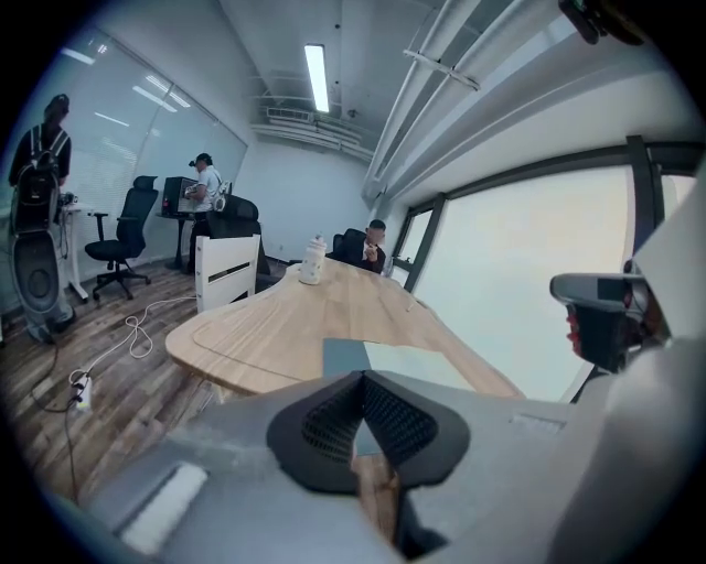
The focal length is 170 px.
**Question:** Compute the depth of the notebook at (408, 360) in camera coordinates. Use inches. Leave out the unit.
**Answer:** 12.7

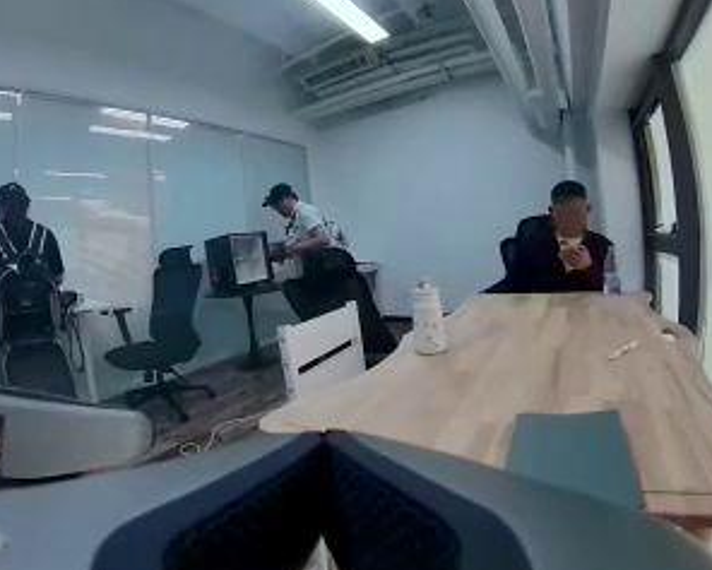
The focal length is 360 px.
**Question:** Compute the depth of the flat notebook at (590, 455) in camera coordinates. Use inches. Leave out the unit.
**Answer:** 15.7

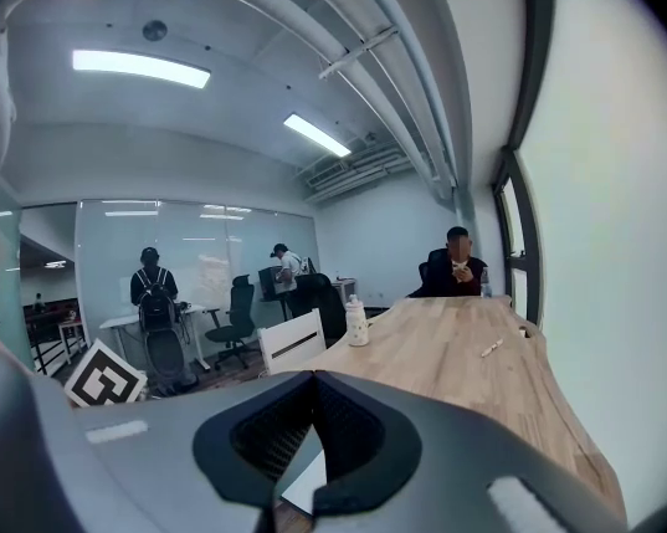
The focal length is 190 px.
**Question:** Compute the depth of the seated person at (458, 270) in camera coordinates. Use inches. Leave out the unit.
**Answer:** 48.3

